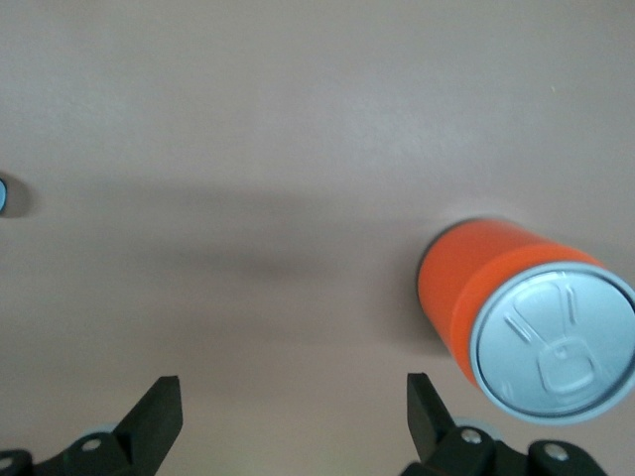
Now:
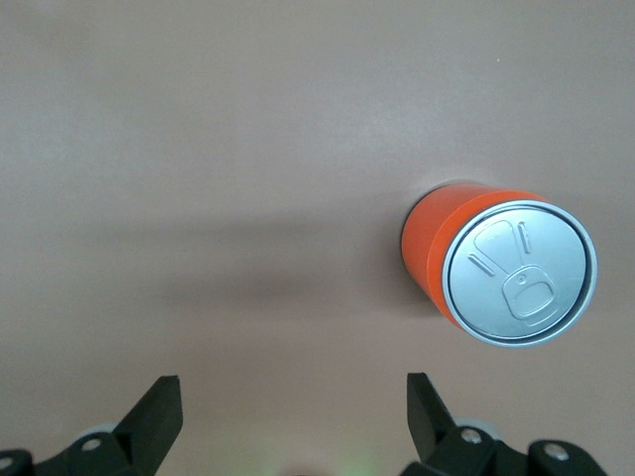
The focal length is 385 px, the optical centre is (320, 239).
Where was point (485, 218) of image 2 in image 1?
[531, 278]
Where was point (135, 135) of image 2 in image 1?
[137, 120]
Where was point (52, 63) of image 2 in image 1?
[49, 26]
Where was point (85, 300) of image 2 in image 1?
[64, 295]
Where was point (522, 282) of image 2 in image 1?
[561, 354]
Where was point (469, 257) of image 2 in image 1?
[505, 318]
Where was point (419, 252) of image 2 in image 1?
[442, 296]
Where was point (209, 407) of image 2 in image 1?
[188, 422]
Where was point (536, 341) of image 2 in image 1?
[564, 420]
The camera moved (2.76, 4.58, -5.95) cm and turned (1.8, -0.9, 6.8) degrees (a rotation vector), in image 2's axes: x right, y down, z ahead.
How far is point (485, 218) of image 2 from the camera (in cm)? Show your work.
Match in image 1: (531, 278)
Lens distortion: small
With the camera's turn undone = (531, 278) rotated by (-1.8, 0.9, -6.8) degrees = (543, 265)
Shift in x = 543 - 485 = 58 px
Pixels from centre = 543 - 320 = 223 px
Depth = (focal length * move right - pixels from centre * move ahead) / shift = (385 * 2.76 - 223 * (-5.95)) / 58 = (1062.6 - (-1326.85)) / 58 = 2389.45 / 58 = 41.2 cm
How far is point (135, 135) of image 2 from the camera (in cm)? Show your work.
Match in image 1: (137, 120)
Lens distortion: small
With the camera's turn undone = (137, 120) rotated by (-1.8, 0.9, -6.8) degrees = (134, 156)
Shift in y = 156 - 135 = 21 px
Pixels from centre = 156 - 239 = -83 px
Depth = (focal length * move down - pixels from centre * move ahead) / shift = (385 * 4.58 - (-83) * (-5.95)) / 21 = (1763.3 - 493.85) / 21 = 1269.45 / 21 = 60.5 cm
